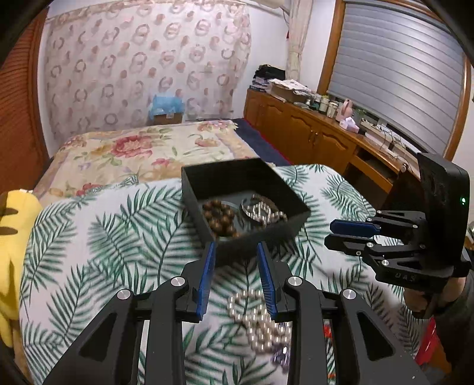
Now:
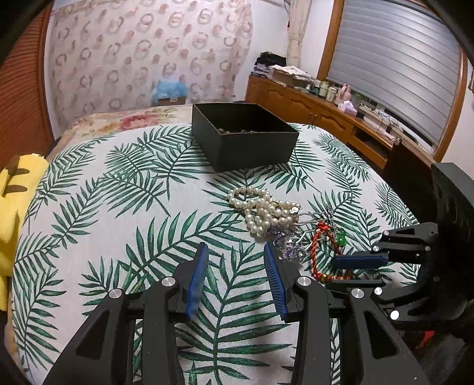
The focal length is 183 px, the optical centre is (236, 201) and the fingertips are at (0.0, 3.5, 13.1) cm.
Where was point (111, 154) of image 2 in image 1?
[93, 230]
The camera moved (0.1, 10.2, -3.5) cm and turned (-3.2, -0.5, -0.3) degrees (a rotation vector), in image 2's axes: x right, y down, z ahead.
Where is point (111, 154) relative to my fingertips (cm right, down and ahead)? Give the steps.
Same point in image 1: (93, 230)
Lens distortion: too large to triangulate
Depth by eye ~ 23.3 cm
Right of the camera ~ -19.8 cm
Down from the camera ~ -7.5 cm
From the fingertips = (right, down, depth) - fingertips = (-19.8, -7.5, 23.3) - (0.0, 3.5, 13.1) = (-19.8, -11.0, 10.2) cm
Would the fingertips close on that exact spot? no
